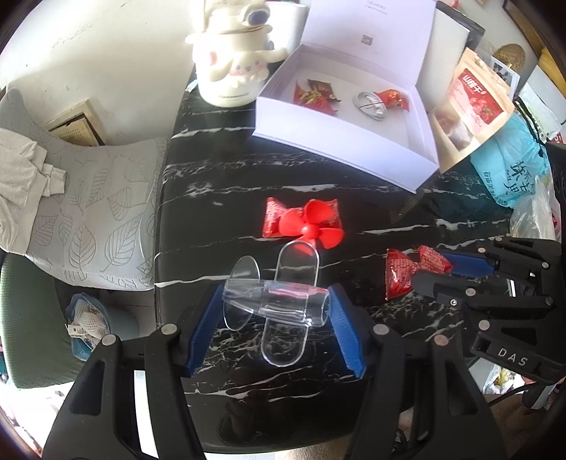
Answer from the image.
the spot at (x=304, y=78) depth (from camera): 0.305 metres
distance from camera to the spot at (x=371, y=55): 0.258 metres
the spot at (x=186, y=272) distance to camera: 0.181 metres
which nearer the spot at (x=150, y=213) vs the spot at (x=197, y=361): the spot at (x=197, y=361)
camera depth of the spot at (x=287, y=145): 0.244 metres
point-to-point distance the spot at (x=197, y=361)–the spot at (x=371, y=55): 0.440 metres
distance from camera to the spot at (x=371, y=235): 0.209 metres
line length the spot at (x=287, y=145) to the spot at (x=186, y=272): 0.177 metres
